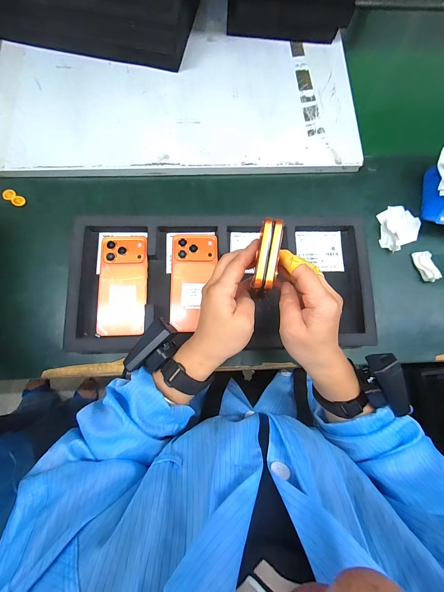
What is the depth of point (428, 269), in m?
0.43
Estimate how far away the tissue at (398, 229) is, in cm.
45.5
